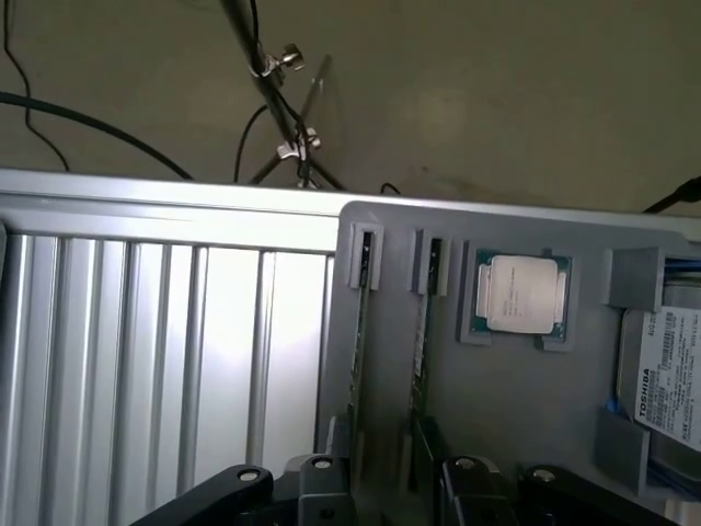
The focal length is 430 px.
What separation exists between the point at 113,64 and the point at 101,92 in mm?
82

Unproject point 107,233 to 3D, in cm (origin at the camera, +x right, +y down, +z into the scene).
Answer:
(-14.3, -2.0, 25.3)

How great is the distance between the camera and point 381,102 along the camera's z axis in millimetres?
1136

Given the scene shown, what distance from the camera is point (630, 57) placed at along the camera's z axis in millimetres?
1162

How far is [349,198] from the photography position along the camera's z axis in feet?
0.837

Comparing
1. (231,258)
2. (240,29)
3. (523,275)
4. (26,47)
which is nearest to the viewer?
(523,275)

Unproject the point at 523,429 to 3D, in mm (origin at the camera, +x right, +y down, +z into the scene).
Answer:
(101, 94, 250)

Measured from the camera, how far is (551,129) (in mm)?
1149

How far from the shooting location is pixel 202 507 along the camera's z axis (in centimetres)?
8.0

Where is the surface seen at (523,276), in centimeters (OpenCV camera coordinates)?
(9.5, 0.5, 23.6)

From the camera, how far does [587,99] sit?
115.4 centimetres

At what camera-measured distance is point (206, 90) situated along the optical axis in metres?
1.129

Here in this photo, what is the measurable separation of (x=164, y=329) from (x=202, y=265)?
4.4 cm

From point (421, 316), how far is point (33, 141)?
4.188 feet

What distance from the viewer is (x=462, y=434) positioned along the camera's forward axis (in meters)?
0.249

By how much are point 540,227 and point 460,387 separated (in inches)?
4.10

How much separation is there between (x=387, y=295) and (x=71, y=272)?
187 mm

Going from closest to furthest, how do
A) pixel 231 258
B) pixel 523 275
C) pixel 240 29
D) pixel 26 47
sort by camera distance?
1. pixel 523 275
2. pixel 231 258
3. pixel 240 29
4. pixel 26 47

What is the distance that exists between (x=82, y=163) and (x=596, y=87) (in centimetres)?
138.3

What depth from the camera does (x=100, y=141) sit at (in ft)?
3.666

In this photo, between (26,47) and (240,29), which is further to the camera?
(26,47)

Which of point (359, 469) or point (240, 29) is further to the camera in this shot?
point (240, 29)

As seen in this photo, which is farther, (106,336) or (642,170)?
(642,170)
